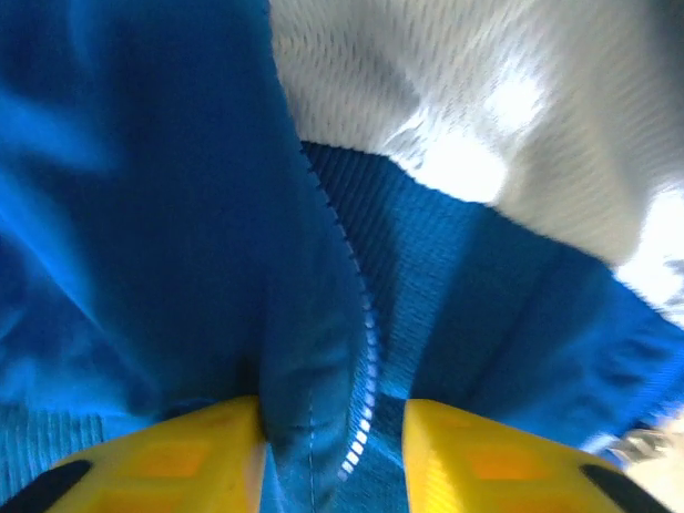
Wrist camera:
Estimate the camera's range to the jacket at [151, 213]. Close to 8.2 centimeters.
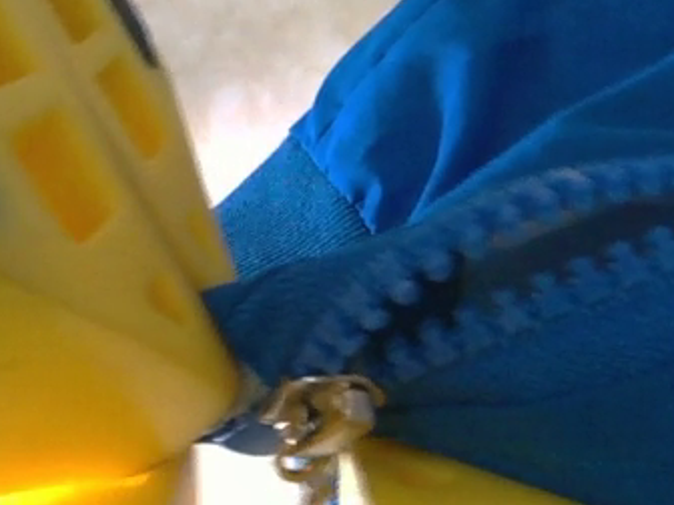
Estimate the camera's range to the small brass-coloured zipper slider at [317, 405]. Close to 8.3 centimeters.
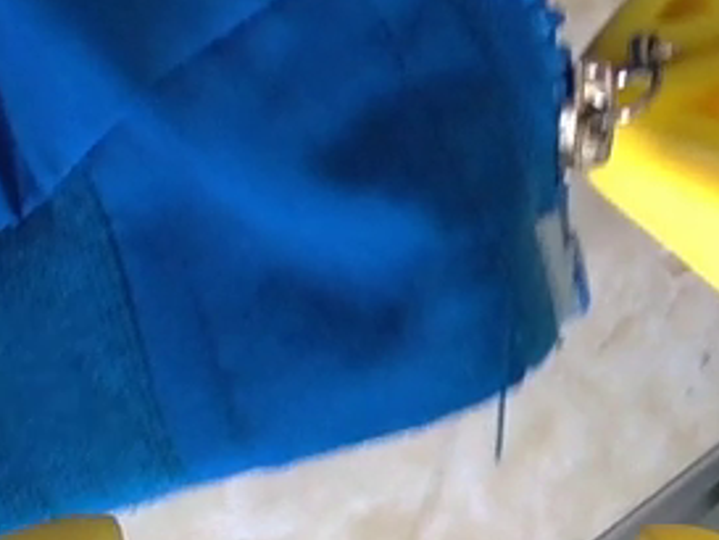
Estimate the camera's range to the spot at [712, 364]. Close to 37.6 centimeters.
